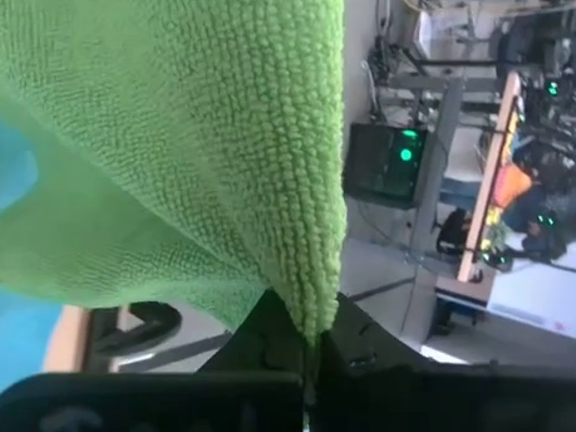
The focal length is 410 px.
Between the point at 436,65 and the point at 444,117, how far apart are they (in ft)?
1.932

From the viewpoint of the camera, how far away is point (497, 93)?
2.768 m

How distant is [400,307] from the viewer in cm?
470.8

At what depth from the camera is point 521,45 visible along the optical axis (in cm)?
278.5

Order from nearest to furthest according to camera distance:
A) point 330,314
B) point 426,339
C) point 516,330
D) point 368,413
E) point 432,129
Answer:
point 368,413 → point 330,314 → point 432,129 → point 516,330 → point 426,339

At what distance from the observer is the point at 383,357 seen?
6.3 centimetres

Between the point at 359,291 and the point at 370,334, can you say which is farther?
the point at 359,291

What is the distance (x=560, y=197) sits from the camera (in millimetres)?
2913

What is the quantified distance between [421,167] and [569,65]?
48.83 inches

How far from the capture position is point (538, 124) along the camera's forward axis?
2685mm

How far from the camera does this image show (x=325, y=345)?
72 millimetres

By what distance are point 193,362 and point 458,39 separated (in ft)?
9.241

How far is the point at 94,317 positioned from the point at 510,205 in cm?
280.0

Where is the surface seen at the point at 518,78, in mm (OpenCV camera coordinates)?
(1389, -833, 2600)

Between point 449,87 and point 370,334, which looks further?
point 449,87

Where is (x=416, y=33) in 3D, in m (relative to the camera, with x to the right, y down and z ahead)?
(0.895, -1.291, 2.974)

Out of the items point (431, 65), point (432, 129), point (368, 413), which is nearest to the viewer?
point (368, 413)

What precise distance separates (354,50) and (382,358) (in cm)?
261.8

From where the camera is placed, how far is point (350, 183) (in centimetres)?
270.2

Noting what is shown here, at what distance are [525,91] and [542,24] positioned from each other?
1.525 ft

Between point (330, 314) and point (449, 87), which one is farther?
point (449, 87)

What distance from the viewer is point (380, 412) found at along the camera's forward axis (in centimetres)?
5.0

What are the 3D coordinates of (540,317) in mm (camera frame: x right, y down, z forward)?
(2753, 1111, 4715)
